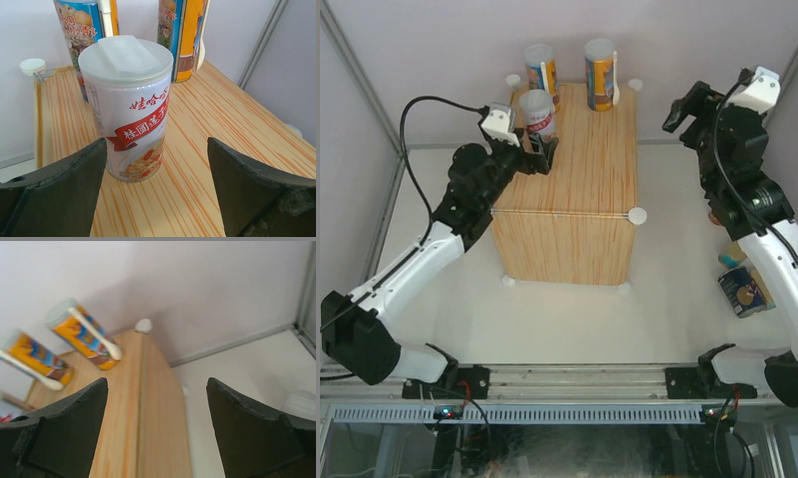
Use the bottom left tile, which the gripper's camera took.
Measured from the camera, the white lid at 301,403 is 0.396 m away.
For alignment with the white lid at 301,403, the direction of travel is right.
